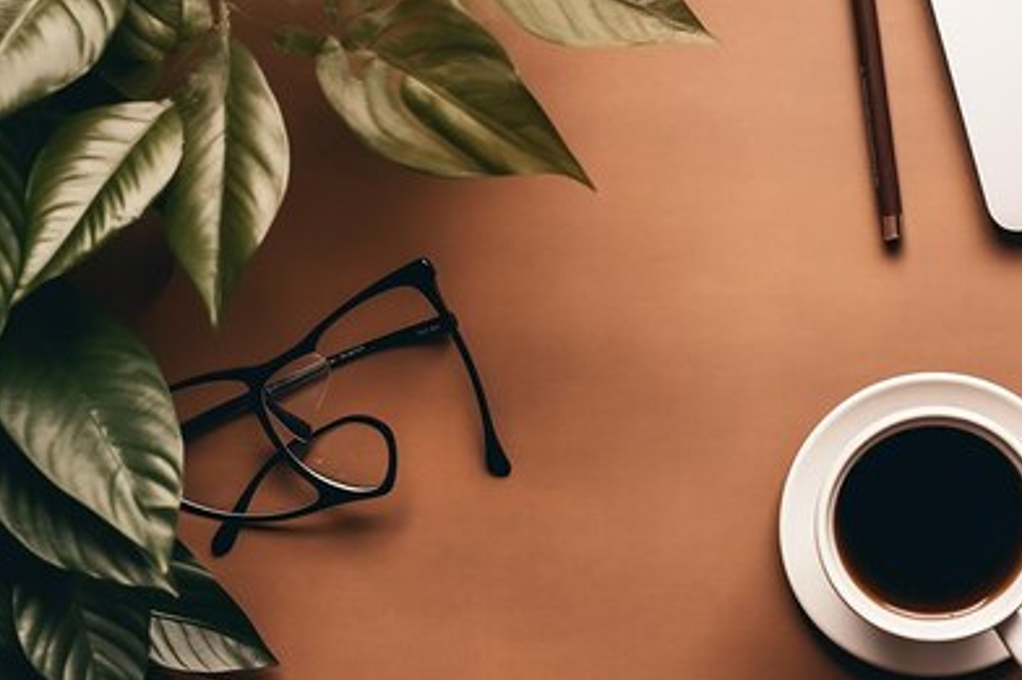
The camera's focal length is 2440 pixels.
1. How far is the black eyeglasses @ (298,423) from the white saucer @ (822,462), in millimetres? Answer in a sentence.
The black eyeglasses @ (298,423) and the white saucer @ (822,462) are 235 millimetres apart.
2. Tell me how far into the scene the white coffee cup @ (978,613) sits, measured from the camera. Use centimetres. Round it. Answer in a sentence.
The camera sees the white coffee cup @ (978,613) at a depth of 98 centimetres.
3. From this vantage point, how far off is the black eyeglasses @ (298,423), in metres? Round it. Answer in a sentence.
The black eyeglasses @ (298,423) sits 1.09 metres from the camera.
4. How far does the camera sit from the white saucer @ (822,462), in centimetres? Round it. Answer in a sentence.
Seen from the camera, the white saucer @ (822,462) lies at a depth of 105 centimetres.
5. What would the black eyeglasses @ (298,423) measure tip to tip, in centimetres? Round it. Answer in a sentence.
Judging from the image, the black eyeglasses @ (298,423) is about 15 centimetres long.
